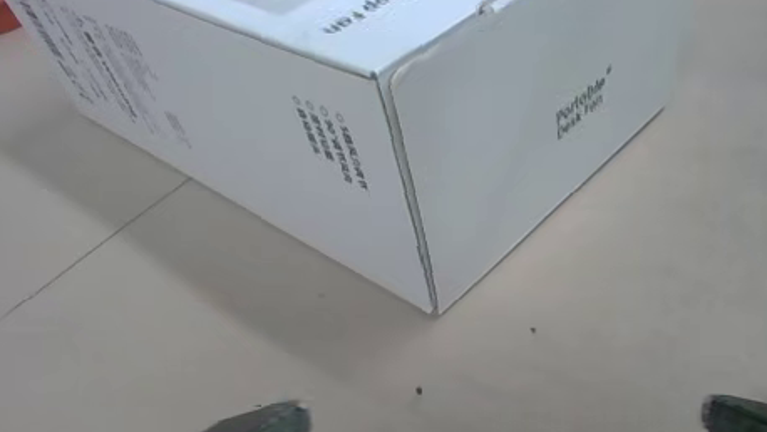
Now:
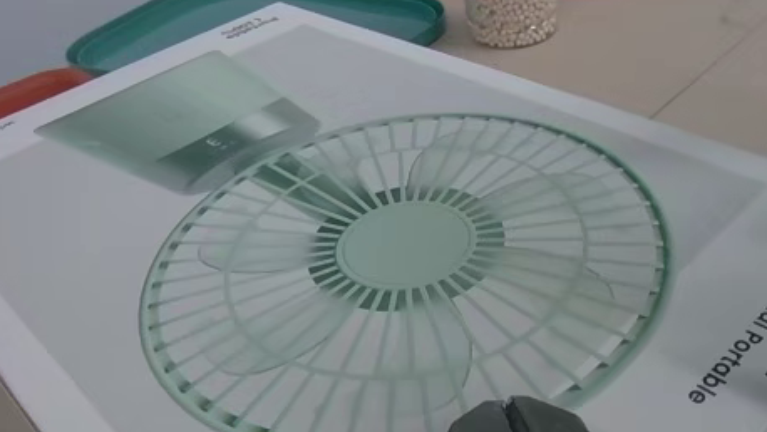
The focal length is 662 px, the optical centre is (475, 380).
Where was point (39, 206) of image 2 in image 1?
out of view
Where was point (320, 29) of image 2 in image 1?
out of view
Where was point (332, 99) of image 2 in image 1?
out of view
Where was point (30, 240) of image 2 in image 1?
out of view
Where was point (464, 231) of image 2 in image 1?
out of view
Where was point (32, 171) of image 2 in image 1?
out of view
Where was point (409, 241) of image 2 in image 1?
out of view
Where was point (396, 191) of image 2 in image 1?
out of view
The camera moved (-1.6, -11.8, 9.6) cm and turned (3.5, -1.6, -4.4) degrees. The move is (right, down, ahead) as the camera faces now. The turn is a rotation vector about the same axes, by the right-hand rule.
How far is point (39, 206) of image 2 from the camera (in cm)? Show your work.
In image 1: out of view, so can't triangulate
Depth by eye ≈ 16.3 cm
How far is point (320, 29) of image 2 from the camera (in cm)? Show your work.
In image 1: out of view, so can't triangulate
Depth by eye ≈ 22.6 cm
